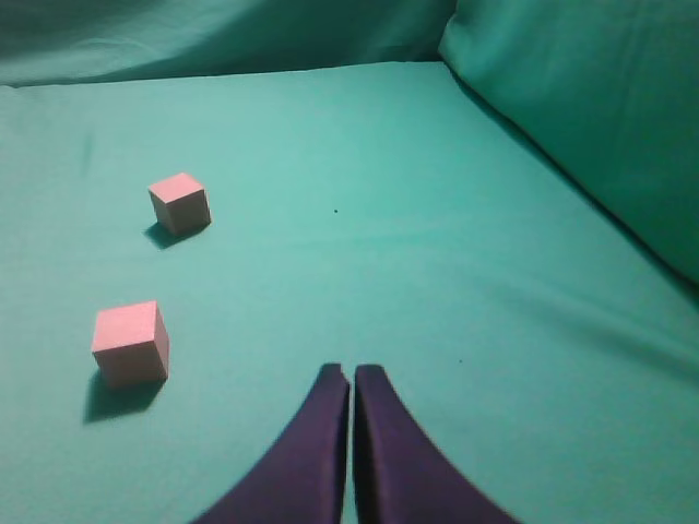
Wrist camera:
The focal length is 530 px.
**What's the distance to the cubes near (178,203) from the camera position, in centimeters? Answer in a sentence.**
Along the camera's viewing axis, the cubes near (178,203) is 38.0 cm out.

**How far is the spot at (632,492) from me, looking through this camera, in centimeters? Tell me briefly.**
The spot at (632,492) sits 22.8 cm from the camera.

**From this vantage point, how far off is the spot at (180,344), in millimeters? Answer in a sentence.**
From where the picture was taken, the spot at (180,344) is about 309 mm away.

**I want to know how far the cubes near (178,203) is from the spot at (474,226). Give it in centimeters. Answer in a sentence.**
The segment joining the cubes near (178,203) and the spot at (474,226) has a length of 21.1 cm.

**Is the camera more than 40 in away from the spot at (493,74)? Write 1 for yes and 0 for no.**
0

